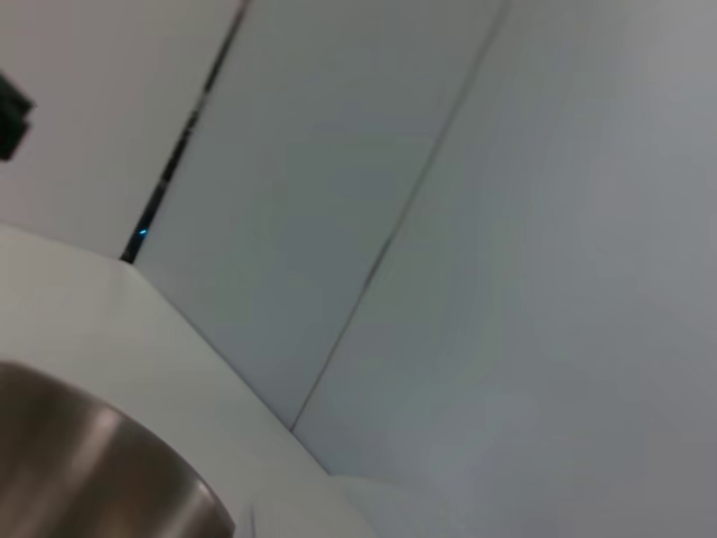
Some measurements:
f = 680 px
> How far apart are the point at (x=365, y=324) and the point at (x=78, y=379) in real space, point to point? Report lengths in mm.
237 mm
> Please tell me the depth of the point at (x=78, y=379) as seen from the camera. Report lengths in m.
0.527 m
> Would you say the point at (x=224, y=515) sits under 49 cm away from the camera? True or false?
True
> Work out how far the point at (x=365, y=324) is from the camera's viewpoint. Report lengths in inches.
23.8 in
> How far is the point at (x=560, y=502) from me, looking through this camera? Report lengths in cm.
44.9 cm
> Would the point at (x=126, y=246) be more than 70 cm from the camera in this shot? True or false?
True
